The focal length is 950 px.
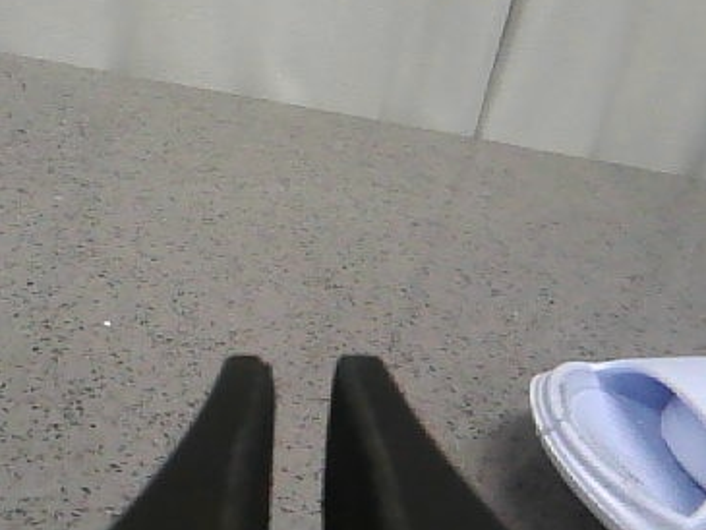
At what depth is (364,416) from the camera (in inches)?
3.87

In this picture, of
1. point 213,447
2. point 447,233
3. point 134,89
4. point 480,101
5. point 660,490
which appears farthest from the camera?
point 480,101

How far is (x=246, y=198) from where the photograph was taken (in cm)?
49.3

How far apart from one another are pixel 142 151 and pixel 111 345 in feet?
0.590

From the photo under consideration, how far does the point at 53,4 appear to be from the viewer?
577mm

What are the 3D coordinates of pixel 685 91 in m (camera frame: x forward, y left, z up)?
(0.722, -0.249, 0.130)

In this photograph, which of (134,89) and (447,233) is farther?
(134,89)

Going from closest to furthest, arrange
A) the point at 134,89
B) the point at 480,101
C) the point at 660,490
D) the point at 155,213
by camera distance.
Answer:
the point at 660,490
the point at 155,213
the point at 134,89
the point at 480,101

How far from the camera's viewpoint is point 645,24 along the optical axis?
0.679 metres

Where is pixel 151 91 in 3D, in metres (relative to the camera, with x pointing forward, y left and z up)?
(0.594, 0.128, 0.110)

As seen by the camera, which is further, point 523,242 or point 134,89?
point 134,89

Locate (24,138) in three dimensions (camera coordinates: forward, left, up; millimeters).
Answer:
(485, 171, 65)

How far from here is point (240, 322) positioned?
1.281 ft

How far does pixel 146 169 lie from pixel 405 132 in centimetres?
21.6

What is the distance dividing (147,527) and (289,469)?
9.85 inches

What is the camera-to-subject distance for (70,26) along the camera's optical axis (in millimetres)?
587

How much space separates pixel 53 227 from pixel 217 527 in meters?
0.361

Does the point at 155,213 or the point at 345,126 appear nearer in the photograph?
the point at 155,213

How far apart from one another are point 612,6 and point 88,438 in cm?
49.2

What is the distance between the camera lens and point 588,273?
0.525 m

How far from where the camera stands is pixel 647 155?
74.0cm

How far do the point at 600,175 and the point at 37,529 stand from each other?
0.500 meters

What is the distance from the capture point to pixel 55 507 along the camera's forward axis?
0.282m
